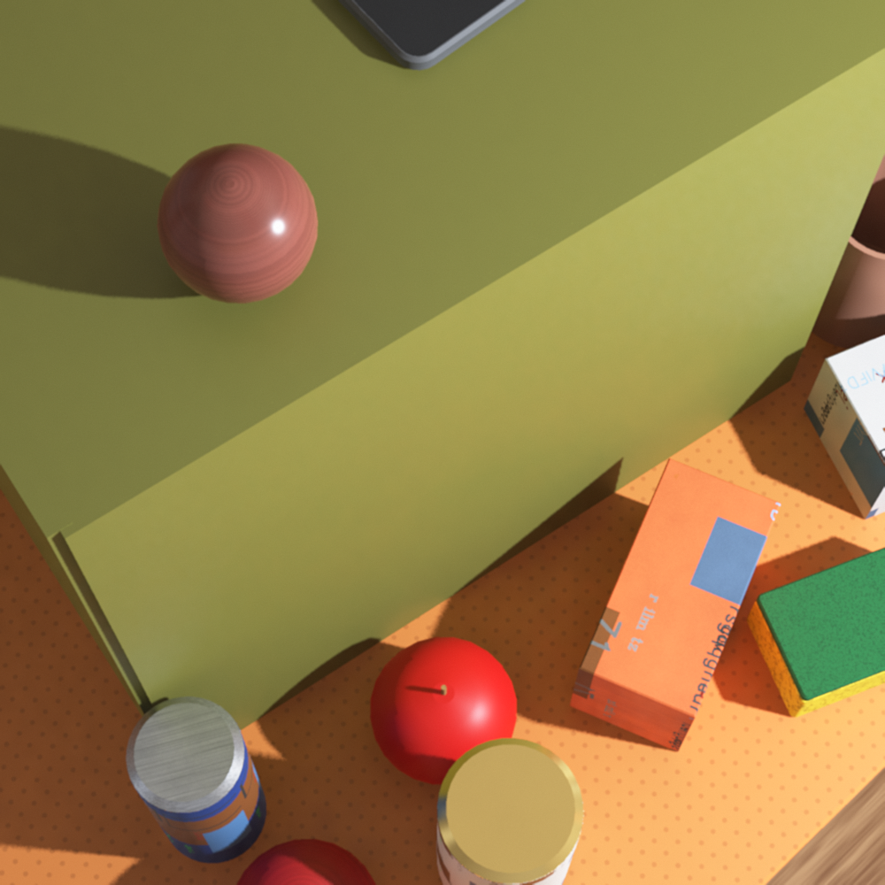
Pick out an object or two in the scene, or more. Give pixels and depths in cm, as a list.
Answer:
- box (673, 604): 96.1 cm
- ball (237, 223): 66.6 cm

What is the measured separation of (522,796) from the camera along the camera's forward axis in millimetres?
876

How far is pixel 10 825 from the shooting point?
992 mm

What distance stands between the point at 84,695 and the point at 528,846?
0.28m

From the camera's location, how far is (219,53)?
0.75m

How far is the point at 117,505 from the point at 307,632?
26.9cm

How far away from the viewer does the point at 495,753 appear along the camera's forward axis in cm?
88.3

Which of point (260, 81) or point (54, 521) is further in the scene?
point (260, 81)

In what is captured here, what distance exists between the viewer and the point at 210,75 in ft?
2.46

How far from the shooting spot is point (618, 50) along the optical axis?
29.75 inches

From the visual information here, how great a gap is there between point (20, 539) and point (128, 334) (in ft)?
1.22

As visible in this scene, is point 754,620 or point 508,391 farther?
point 754,620

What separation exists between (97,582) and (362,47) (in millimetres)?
230

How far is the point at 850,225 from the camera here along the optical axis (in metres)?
0.92

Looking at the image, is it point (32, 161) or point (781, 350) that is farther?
point (781, 350)

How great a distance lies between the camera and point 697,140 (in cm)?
74.0

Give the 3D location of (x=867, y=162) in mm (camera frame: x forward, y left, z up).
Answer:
(857, -187, 123)

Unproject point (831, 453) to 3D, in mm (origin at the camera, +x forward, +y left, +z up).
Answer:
(1066, -213, -6)
